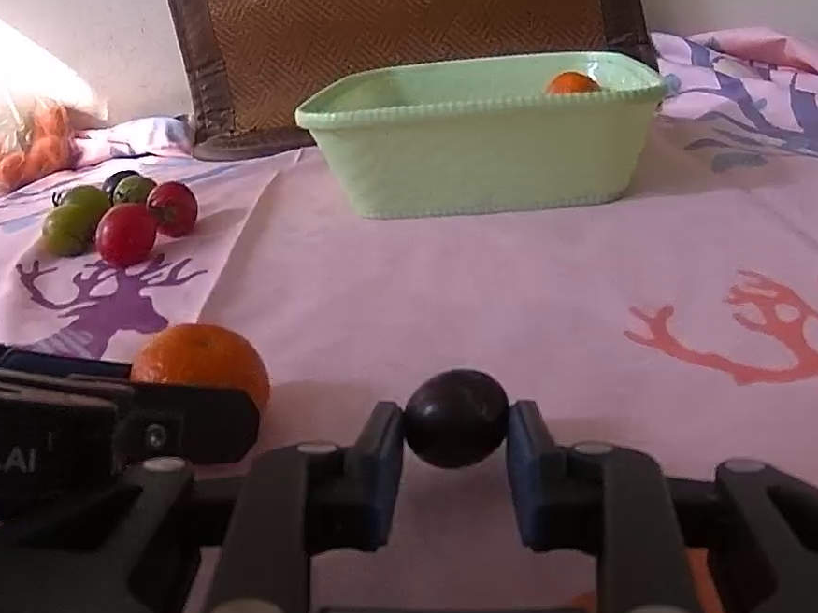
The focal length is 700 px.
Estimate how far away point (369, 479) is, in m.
0.098
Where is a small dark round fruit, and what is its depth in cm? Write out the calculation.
Position in the image: (456, 419)
Edge pixels: (455, 370), (455, 468)
Size in pixels = 468 - 370 = 98 px
Actual size ≈ 2.1 cm
Depth = focal length · actual size / size in pixels = 700 · 2.1 / 98 = 15.0 cm
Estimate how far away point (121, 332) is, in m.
0.244
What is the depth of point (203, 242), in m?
0.321
